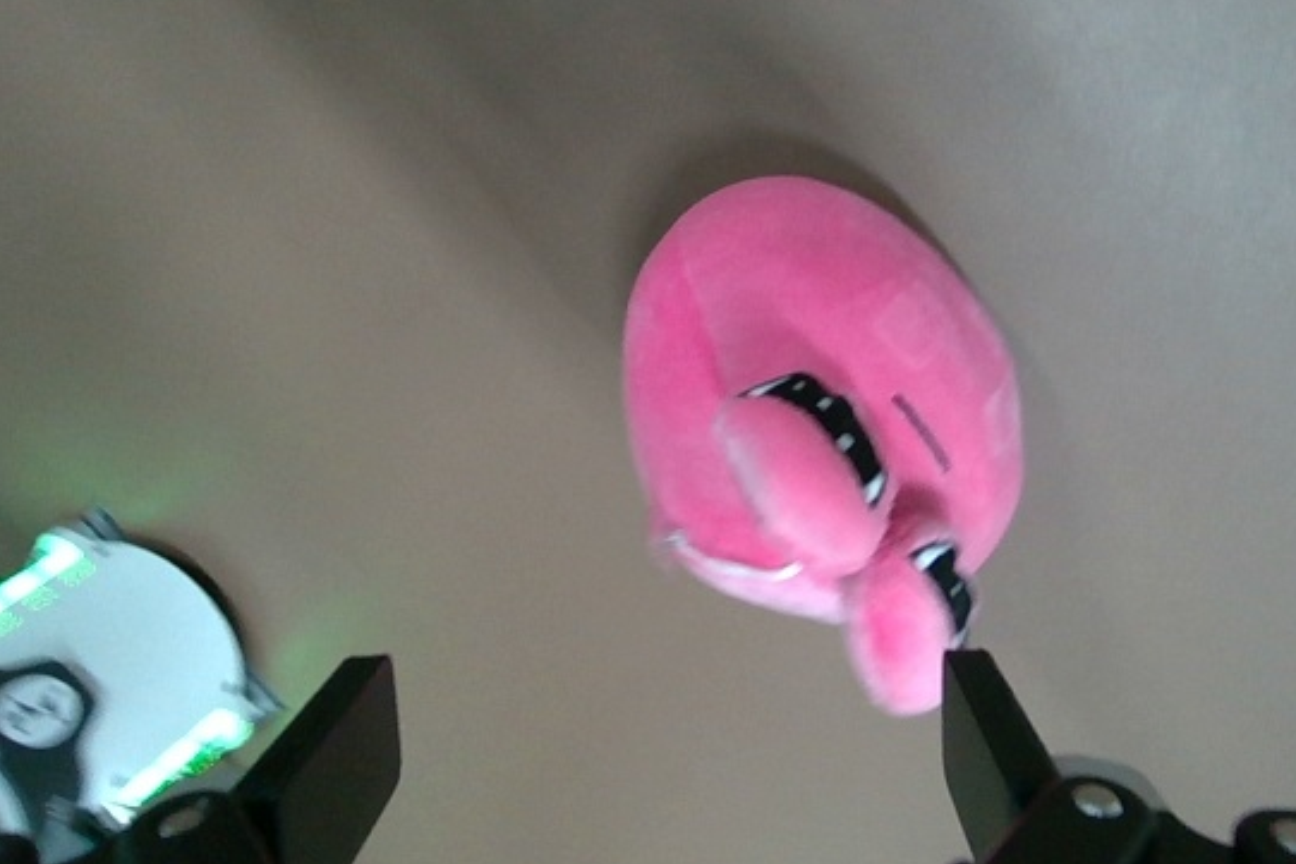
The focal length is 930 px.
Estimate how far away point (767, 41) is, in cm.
40.3
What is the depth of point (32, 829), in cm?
49.0
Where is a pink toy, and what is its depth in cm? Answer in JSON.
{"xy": [825, 393], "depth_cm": 27.6}
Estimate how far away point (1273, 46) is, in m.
0.35
